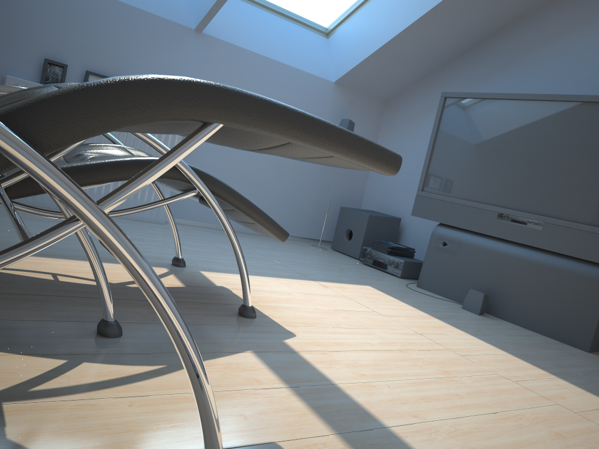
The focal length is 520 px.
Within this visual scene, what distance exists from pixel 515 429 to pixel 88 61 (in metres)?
3.41

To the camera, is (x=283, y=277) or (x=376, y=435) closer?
(x=376, y=435)

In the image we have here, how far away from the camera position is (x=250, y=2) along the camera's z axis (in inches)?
175

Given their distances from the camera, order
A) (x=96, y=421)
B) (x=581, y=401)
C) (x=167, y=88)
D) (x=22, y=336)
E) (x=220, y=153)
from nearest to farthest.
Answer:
(x=167, y=88), (x=96, y=421), (x=22, y=336), (x=581, y=401), (x=220, y=153)

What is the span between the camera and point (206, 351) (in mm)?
1607

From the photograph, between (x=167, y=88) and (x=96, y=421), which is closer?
(x=167, y=88)

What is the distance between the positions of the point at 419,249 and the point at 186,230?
2.02 meters

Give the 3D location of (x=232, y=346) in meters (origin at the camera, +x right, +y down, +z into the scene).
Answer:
(-0.22, 0.40, 1.70)

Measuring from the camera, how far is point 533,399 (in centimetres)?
187

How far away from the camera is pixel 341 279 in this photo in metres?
3.38

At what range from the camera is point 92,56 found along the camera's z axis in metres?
3.60

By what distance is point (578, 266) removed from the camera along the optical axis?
3002mm

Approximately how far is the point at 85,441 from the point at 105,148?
145 cm

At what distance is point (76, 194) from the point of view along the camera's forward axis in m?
0.71

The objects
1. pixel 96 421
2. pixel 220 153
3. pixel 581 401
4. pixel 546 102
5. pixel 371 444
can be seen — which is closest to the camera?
pixel 96 421

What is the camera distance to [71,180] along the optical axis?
707 mm

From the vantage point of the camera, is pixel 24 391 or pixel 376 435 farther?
pixel 376 435

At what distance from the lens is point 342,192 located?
5.07 m

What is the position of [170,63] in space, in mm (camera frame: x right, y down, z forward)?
(-971, -1213, 3905)

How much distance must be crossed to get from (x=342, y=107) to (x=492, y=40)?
1390 millimetres

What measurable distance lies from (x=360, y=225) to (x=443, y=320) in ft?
5.80

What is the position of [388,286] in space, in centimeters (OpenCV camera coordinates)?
(61, 42, 355)

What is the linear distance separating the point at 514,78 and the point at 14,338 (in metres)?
3.87
